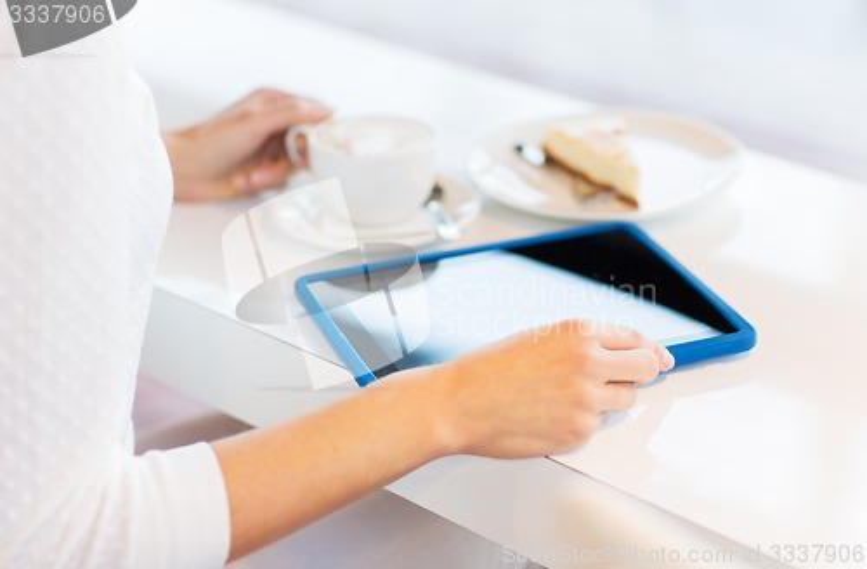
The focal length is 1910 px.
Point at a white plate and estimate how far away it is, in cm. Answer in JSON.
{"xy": [652, 148], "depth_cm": 139.1}
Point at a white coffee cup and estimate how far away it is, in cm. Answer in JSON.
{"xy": [371, 165], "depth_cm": 123.5}
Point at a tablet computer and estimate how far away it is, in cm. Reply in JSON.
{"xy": [517, 300], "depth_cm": 116.0}
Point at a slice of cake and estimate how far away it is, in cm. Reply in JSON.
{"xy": [595, 153], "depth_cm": 131.1}
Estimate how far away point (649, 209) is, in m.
1.277
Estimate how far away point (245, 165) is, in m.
1.347
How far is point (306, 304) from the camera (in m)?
1.165
